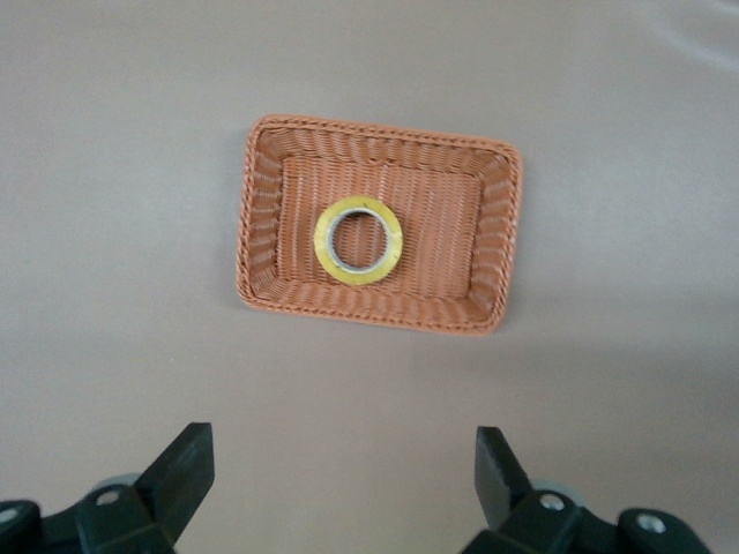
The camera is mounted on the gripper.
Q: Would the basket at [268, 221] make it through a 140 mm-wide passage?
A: No
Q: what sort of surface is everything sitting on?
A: a plain, smooth grey surface
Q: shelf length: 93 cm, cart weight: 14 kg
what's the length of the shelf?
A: 93 cm
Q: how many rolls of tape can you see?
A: there is one roll of tape.
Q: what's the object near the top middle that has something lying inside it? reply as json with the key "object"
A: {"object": "woven basket"}
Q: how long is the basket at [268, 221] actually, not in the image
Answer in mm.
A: 344 mm, roughly.
